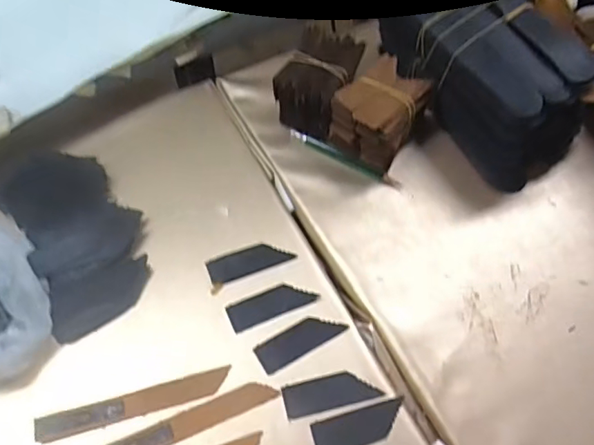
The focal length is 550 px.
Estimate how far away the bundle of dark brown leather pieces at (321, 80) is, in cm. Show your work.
Opposite edges: (332, 32), (291, 128)
Actual span ≈ 9.1 cm
Apparent span = √((332 − 291)² + (128 − 32)²) = 104 px
Depth = focal length × actual span ÷ apparent span = 550 × 9.1 ÷ 104 = 48.1 cm
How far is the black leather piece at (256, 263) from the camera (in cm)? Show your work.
Opposite edges: (211, 282), (293, 253)
Actual span ≈ 6.7 cm
Apparent span = √((293 − 211)² + (282 − 253)²) = 87 px
Depth = focal length × actual span ÷ apparent span = 550 × 6.7 ÷ 87 = 42.4 cm
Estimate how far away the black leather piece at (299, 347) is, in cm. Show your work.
Opposite edges: (264, 370), (345, 324)
Actual span ≈ 6.7 cm
Apparent span = √((345 − 264)² + (370 − 324)²) = 93 px
Depth = focal length × actual span ÷ apparent span = 550 × 6.7 ÷ 93 = 39.6 cm
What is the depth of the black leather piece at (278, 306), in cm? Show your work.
Opposite edges: (233, 329), (317, 294)
Actual span ≈ 6.8 cm
Apparent span = √((317 − 233)² + (329 − 294)²) = 91 px
Depth = focal length × actual span ÷ apparent span = 550 × 6.8 ÷ 91 = 41.1 cm
